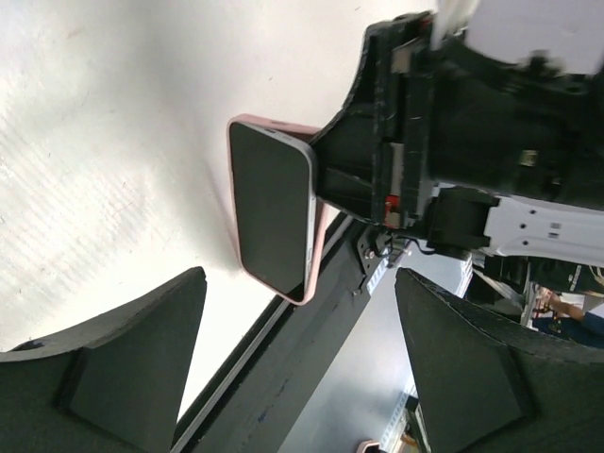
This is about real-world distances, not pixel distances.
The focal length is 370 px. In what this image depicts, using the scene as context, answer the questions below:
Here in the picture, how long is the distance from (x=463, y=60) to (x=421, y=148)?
0.129 feet

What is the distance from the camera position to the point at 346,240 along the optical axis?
467mm

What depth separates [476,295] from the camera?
3474 mm

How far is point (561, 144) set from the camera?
145mm

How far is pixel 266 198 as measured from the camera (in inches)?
10.01

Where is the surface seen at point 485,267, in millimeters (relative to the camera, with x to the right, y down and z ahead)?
(1002, 194, 2038)

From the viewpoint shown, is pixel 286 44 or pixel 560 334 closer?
pixel 286 44

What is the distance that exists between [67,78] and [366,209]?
0.590 ft

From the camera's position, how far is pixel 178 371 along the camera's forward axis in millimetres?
118

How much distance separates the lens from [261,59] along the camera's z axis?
0.30 meters

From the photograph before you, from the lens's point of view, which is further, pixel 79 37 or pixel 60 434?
pixel 79 37

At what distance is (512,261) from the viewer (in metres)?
1.86

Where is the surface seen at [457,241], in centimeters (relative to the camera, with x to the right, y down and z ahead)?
(18.4, 1.0, 44.4)

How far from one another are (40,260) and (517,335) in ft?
0.76

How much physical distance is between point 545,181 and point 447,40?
0.07 metres

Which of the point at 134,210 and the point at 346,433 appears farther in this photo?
the point at 346,433

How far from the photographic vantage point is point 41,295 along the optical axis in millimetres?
210

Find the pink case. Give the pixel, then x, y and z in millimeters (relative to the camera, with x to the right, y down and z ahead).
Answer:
(319, 247), at (11, 11, 260)
